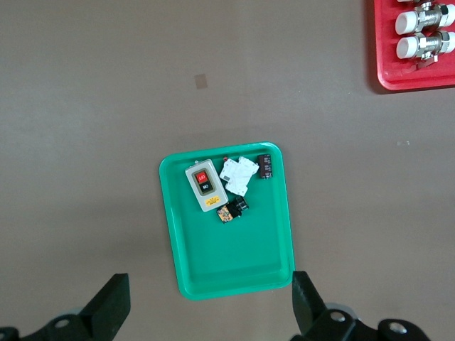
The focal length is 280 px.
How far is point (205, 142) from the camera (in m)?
0.60
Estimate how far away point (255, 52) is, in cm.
58.4
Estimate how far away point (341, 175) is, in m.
0.62
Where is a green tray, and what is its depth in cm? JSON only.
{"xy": [244, 255], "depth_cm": 63.5}
